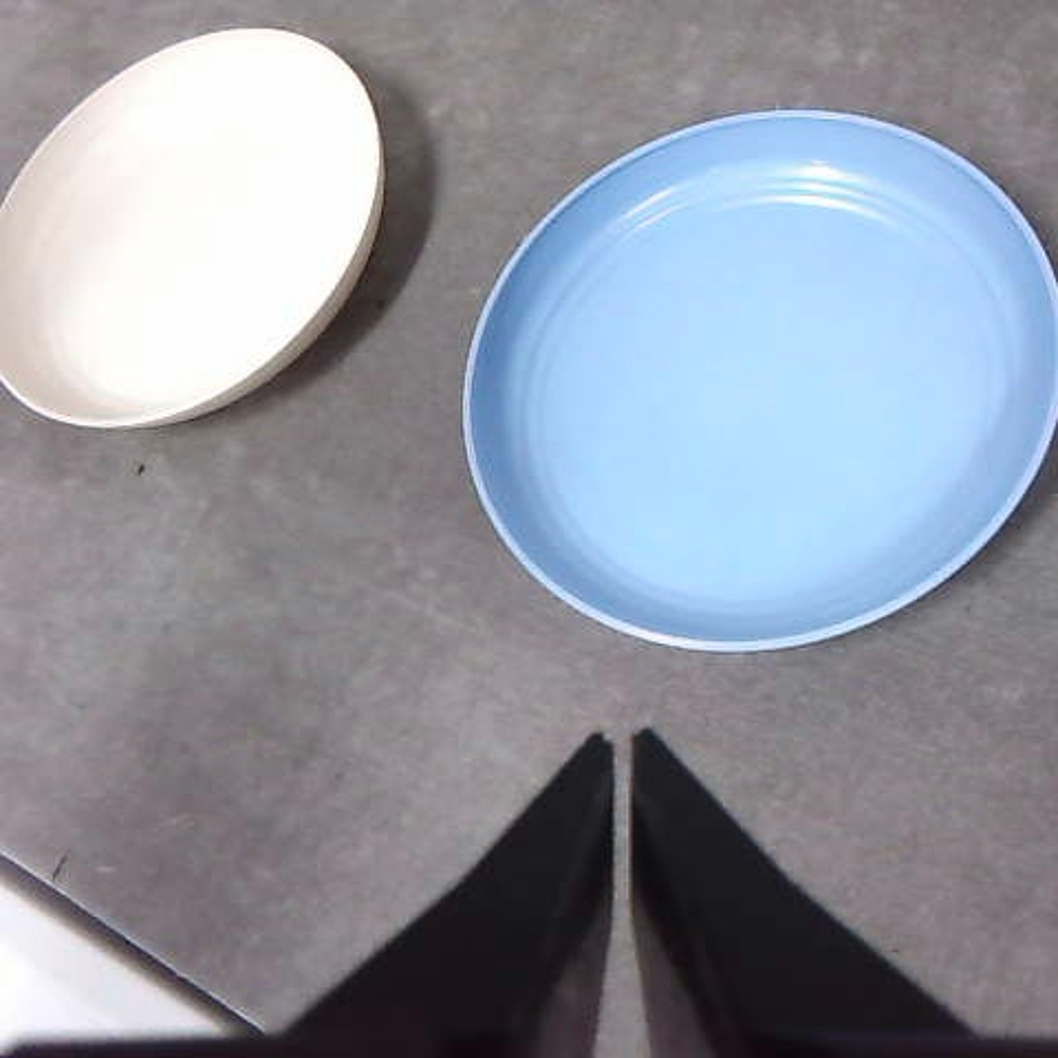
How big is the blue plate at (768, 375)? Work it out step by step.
Real size ≈ 19.9 cm
Edges: (492, 517), (1040, 243)
Apparent size = sqrt((1040 - 492)^2 + (517 - 243)^2) = 613 px
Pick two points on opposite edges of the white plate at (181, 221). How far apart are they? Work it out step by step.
Real size ≈ 19.6 cm
Edges: (19, 400), (351, 68)
Apparent size = sqrt((351 - 19)^2 + (400 - 68)^2) = 470 px
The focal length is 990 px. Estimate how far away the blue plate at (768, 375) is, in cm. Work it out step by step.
Depth = focal length * real size / apparent size = 990 * 19.9 / 613 = 32.1 cm
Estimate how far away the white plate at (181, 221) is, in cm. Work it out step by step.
Depth = focal length * real size / apparent size = 990 * 19.6 / 470 = 41.3 cm
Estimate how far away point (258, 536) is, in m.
0.393
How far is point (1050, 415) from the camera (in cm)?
29.7
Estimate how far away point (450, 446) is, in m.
0.384
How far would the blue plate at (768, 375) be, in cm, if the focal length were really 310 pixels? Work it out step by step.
Depth = focal length * real size / apparent size = 310 * 19.9 / 613 = 10.1 cm
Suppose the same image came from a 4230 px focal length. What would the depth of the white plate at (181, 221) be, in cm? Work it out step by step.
Depth = focal length * real size / apparent size = 4230 * 19.6 / 470 = 176.4 cm
